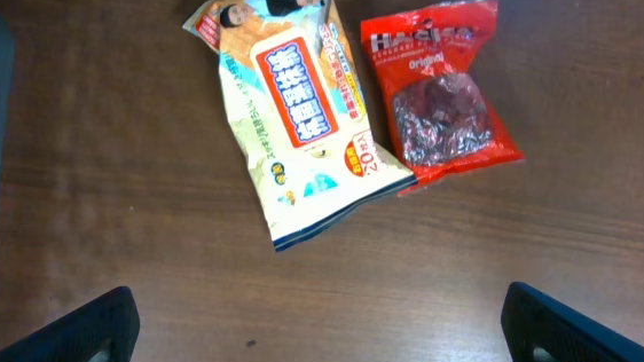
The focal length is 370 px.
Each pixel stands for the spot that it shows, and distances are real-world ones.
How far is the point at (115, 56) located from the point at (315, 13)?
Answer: 186 mm
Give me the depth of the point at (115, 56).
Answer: 330 mm
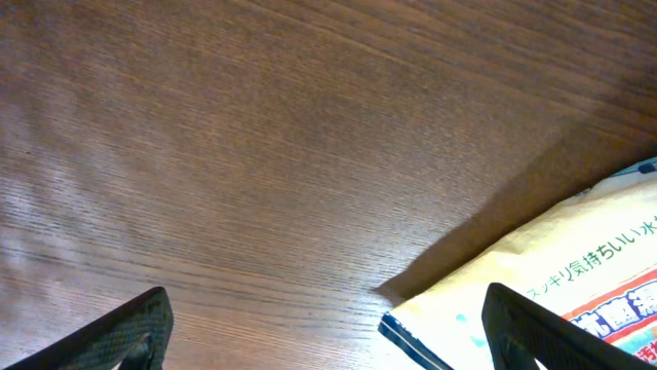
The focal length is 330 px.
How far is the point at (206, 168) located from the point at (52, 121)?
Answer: 76 mm
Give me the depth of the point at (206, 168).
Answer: 174 mm
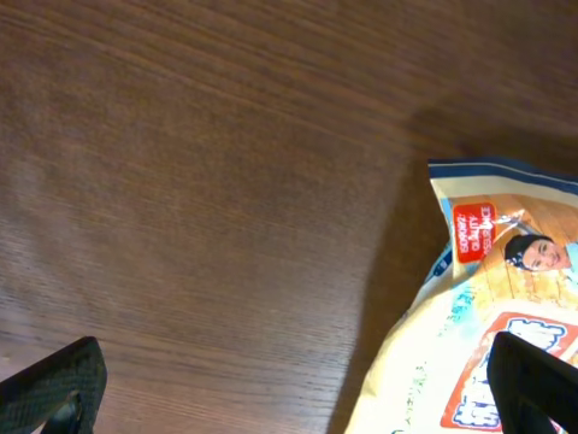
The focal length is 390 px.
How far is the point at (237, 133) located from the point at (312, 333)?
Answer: 121 mm
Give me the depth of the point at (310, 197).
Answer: 207 mm
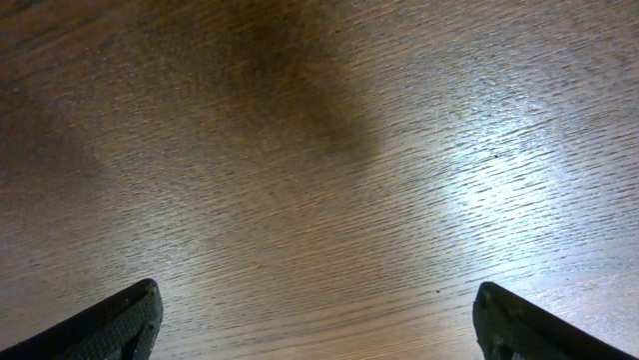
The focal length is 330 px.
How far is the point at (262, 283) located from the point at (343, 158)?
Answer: 74 mm
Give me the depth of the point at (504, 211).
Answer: 133 mm
